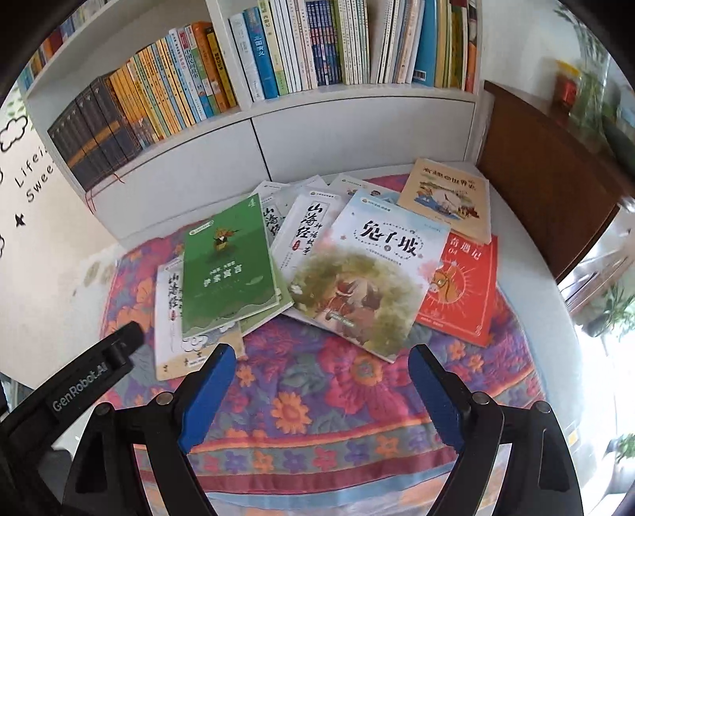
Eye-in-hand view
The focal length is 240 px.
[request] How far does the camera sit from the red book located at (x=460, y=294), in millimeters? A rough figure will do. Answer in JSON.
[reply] {"value_mm": 302}
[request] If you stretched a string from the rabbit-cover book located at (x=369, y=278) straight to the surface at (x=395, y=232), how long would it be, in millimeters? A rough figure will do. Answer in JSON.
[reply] {"value_mm": 86}
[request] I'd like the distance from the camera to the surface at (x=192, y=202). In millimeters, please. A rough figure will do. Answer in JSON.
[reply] {"value_mm": 502}
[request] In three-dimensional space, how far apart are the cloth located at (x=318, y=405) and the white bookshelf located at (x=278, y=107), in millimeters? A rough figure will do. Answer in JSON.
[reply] {"value_mm": 485}
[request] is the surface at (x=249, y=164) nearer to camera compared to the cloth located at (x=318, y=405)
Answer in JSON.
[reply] {"value": false}
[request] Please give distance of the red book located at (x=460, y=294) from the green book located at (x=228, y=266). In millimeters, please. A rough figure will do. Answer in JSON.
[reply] {"value_mm": 341}
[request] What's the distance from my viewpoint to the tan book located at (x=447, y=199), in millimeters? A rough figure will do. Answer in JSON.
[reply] {"value_mm": 396}
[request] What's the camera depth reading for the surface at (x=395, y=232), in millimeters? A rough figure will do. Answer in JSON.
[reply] {"value_mm": 345}
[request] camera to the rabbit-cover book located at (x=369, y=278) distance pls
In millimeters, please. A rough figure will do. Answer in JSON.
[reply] {"value_mm": 318}
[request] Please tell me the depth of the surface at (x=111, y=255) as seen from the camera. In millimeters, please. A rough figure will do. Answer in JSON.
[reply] {"value_mm": 507}
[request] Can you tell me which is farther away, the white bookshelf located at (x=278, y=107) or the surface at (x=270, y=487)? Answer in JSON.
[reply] {"value": "white bookshelf located at (x=278, y=107)"}
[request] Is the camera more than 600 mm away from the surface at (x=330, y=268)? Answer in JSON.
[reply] {"value": false}
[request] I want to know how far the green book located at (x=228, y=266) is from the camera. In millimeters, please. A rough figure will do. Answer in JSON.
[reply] {"value_mm": 353}
